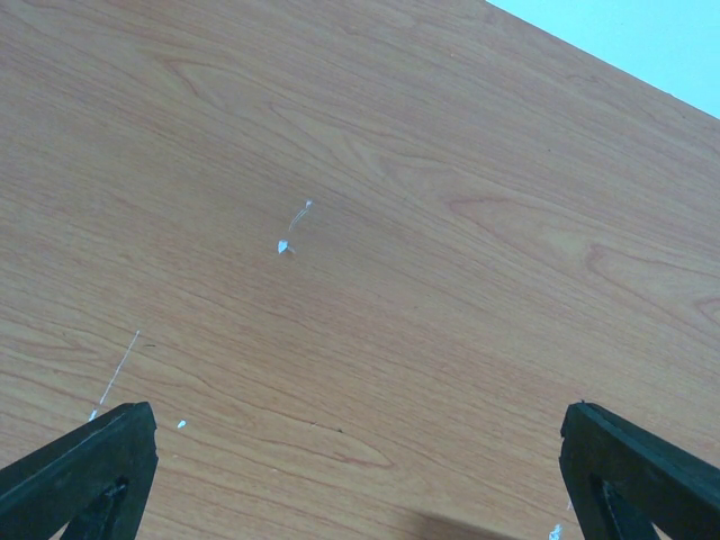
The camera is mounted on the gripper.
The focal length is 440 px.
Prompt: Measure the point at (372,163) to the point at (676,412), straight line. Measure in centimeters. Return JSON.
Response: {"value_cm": 25.7}

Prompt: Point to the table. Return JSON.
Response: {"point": [339, 169]}

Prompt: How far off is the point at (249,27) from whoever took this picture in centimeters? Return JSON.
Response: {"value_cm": 31.3}

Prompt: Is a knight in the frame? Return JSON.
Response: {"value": false}

